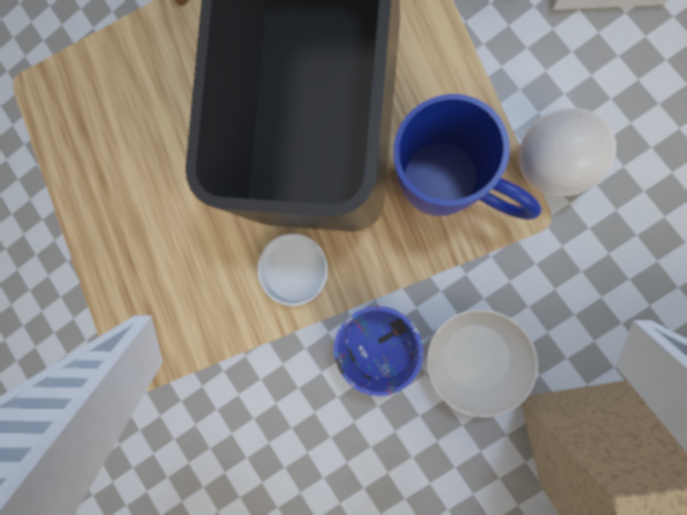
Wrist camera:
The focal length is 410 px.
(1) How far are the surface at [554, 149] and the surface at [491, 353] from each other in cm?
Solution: 17.1cm
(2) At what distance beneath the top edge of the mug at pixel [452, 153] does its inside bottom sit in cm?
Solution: 8.5cm
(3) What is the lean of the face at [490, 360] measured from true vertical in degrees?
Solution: 90 degrees
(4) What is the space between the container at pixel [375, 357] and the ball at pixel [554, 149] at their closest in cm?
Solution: 14.6cm
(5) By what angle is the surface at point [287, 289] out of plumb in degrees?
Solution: 90 degrees
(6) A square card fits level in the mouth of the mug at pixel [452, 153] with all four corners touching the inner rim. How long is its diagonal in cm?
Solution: 7.0cm
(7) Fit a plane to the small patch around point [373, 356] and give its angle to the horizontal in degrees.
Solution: 0 degrees
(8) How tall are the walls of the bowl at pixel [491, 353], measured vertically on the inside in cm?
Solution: 2.4cm
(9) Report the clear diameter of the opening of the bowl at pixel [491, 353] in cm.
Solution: 8.3cm
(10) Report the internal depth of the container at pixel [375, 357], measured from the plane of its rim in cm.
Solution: 3.5cm
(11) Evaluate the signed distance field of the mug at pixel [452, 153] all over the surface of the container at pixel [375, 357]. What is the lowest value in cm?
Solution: 8.4cm
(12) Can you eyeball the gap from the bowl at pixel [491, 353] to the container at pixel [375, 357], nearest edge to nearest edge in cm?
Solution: 0.4cm
